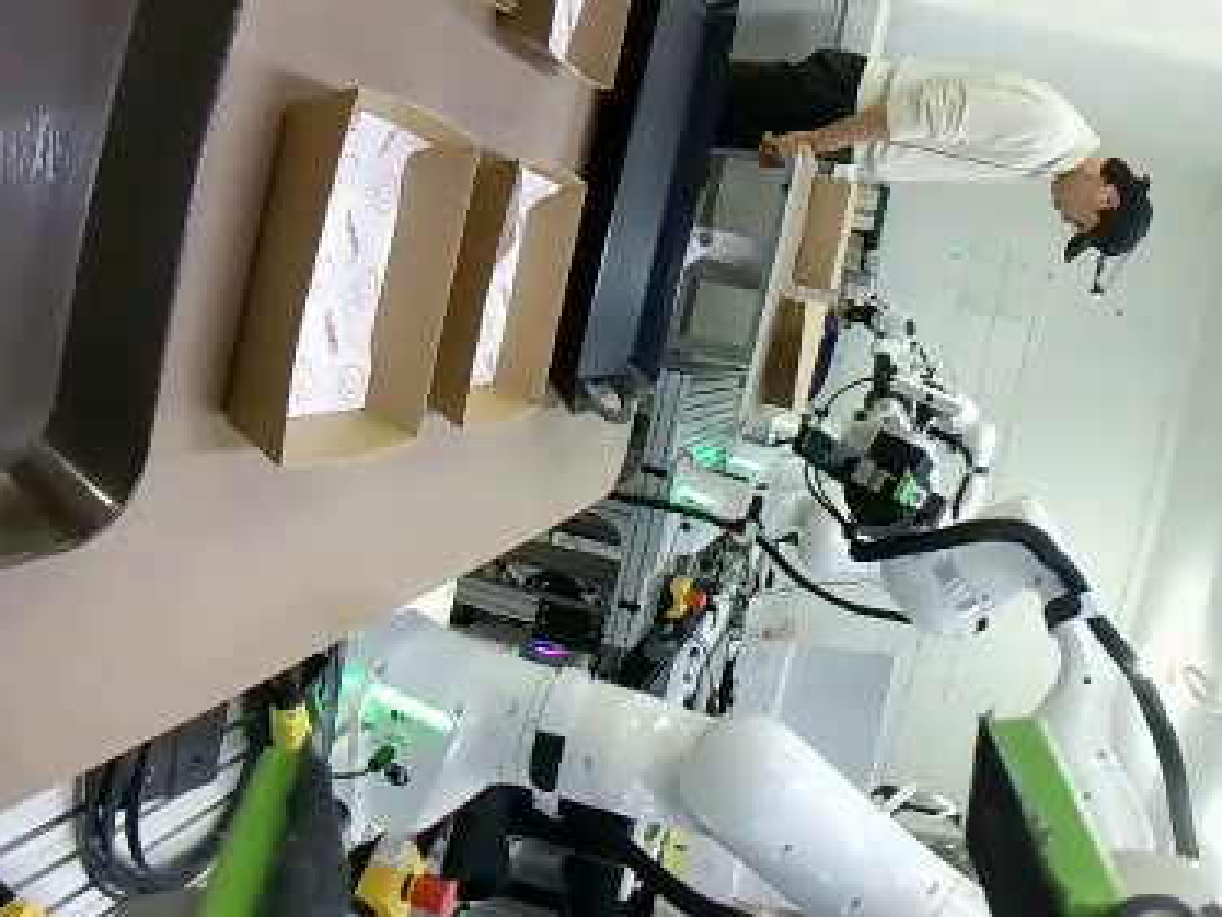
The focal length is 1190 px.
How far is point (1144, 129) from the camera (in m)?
4.62
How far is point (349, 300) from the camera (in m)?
0.51
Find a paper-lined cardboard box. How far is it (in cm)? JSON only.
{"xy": [346, 310], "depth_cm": 51.6}
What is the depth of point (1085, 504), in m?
4.57
